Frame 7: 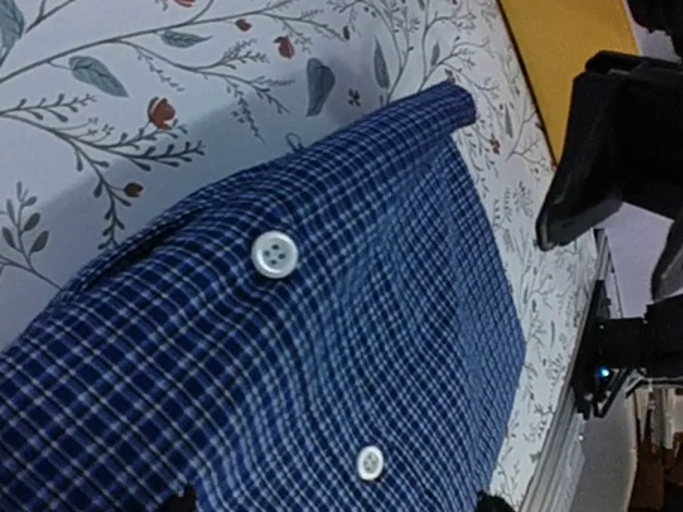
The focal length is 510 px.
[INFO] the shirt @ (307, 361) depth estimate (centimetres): 14.6
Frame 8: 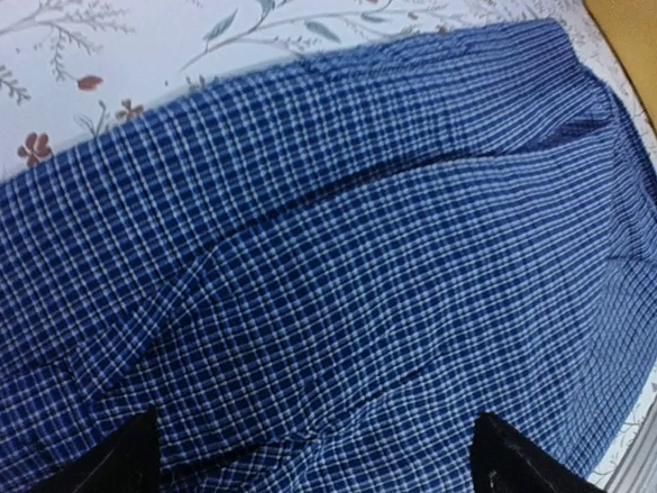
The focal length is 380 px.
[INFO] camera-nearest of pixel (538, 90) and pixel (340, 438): pixel (340, 438)
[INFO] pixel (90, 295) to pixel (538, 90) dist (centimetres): 29.3
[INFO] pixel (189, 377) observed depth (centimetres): 12.8
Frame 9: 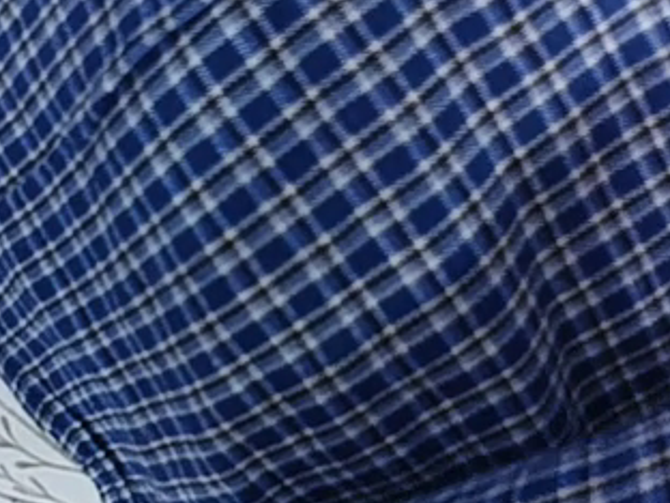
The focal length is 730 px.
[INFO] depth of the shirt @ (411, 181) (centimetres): 8.8
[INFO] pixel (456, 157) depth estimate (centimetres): 8.9
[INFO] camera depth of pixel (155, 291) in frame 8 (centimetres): 13.2
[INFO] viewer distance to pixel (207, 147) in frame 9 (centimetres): 8.9
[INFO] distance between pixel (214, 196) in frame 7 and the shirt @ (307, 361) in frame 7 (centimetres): 5.9
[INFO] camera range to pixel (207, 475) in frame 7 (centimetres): 11.0
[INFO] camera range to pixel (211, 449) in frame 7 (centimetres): 11.1
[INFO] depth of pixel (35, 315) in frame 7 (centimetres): 12.6
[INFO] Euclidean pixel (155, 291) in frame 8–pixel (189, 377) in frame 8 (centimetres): 3.4
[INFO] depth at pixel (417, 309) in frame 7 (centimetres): 20.6
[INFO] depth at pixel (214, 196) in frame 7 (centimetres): 15.8
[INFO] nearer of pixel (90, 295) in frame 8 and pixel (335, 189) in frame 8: pixel (90, 295) in frame 8
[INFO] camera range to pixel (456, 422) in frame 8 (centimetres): 15.3
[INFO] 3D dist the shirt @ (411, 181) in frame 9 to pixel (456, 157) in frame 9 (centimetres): 0.6
